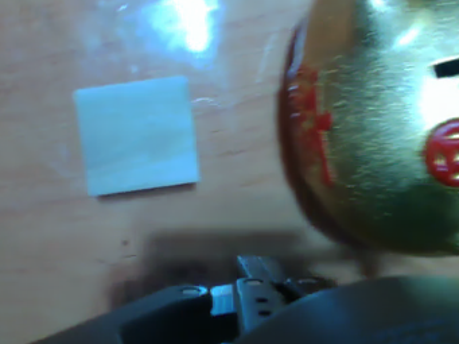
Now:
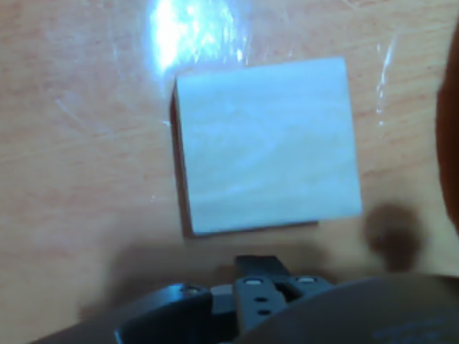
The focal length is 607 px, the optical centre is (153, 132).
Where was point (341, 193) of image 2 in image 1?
[184, 167]
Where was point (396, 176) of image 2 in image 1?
[246, 152]
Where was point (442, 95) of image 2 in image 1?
[279, 96]
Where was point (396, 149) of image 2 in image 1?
[246, 133]
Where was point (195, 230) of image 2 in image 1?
[89, 193]
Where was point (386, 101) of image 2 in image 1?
[235, 102]
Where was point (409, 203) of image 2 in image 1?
[256, 171]
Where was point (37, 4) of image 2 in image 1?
out of view
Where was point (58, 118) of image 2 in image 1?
[5, 115]
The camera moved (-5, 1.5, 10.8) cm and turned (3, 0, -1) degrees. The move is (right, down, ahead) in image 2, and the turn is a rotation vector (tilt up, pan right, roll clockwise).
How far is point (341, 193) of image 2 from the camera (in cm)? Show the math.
Same point in image 1: (184, 167)
Lens distortion: small
Without the rotation = (184, 167) rotated by (-3, 0, 1) degrees = (183, 200)
Shift in x = 183 - 341 = -158 px
Pixels from centre = 183 - 153 = 30 px
Depth = (focal length × move right - pixels from centre × move ahead) / shift = (607 × (-5) - 30 × 10.8) / (-158) = (-3035 - 324) / (-158) = -3359 / (-158) = 21.3 cm
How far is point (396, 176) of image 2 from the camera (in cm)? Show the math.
Same point in image 1: (246, 152)
Lens distortion: small
Without the rotation = (246, 152) rotated by (-3, 0, 1) degrees = (246, 186)
Shift in x = 246 - 396 = -150 px
Pixels from centre = 246 - 153 = 93 px
Depth = (focal length × move right - pixels from centre × move ahead) / shift = (607 × (-5) - 93 × 10.8) / (-150) = (-3035 - 1004.4) / (-150) = -4039.4 / (-150) = 26.9 cm
